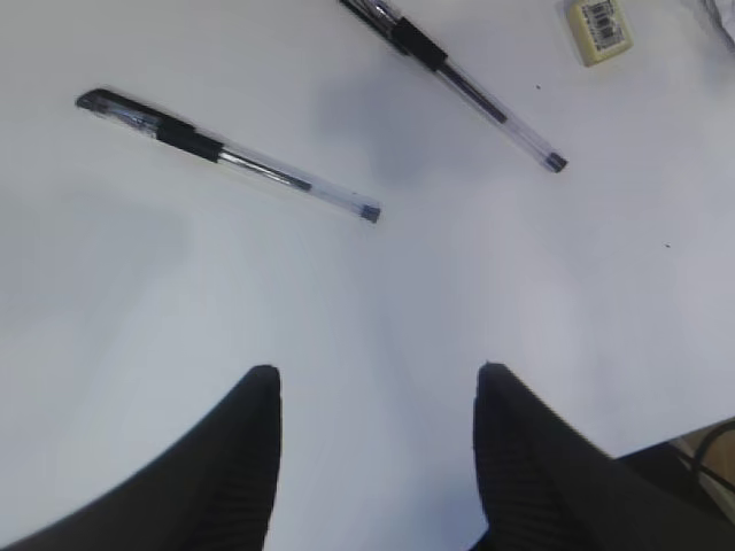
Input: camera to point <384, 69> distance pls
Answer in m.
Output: Looks like 0.284m.
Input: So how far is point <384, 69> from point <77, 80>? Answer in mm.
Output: Best guess: 145mm.
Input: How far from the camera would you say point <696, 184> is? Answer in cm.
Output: It's roughly 30.7cm from the lens.
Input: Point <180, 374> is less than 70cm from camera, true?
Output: yes
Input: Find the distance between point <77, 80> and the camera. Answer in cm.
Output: Close to 26.7cm.
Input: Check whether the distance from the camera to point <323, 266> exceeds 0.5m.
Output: no
